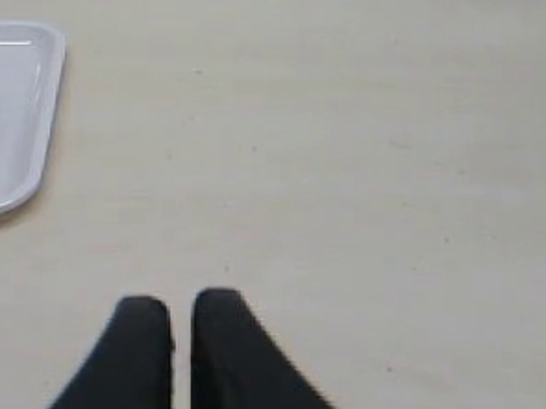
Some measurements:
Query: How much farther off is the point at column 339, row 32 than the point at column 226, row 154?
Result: About 12.5cm.
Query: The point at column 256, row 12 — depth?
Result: About 62.9cm.
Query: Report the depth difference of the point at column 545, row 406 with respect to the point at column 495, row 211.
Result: About -9.5cm.
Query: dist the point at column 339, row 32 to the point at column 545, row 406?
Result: About 31.1cm.
